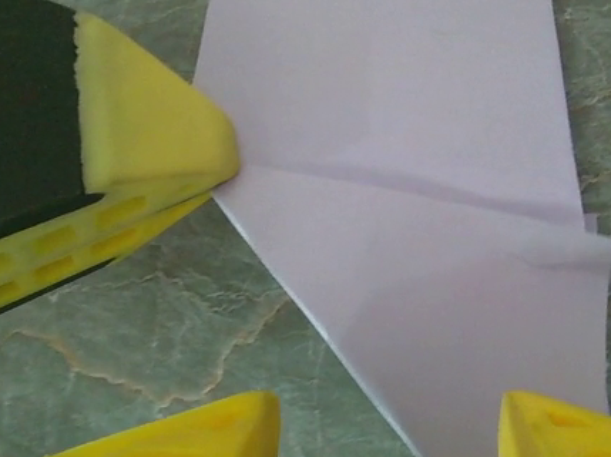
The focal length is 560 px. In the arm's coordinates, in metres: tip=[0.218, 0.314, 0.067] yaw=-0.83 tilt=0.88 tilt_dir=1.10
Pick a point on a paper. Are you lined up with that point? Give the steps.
Paper: pixel (380, 60)
Spot straight below the gripper: (469, 416)
Error right in the picture: about -0.022 m
Error up in the picture: about 0.107 m
Picture right, in the arm's axes = (cos(yaw), sin(yaw)) = (cos(-0.83), sin(-0.83)) = (0.675, -0.738)
Picture up, in the arm's axes = (-sin(yaw), cos(yaw)) = (0.738, 0.675)
Move = error right * picture right + error up * picture up = -0.022 * (0.675, -0.738) + 0.107 * (0.738, 0.675) = (0.064, 0.088) m
Goal = tip + move = (0.218, 0.314) + (0.064, 0.088) = (0.282, 0.402) m
Length of the move = sqrt(0.064^2 + 0.088^2) = 0.109 m
Lined up (within 0.02 m)? 0.109 >= 0.02, so no
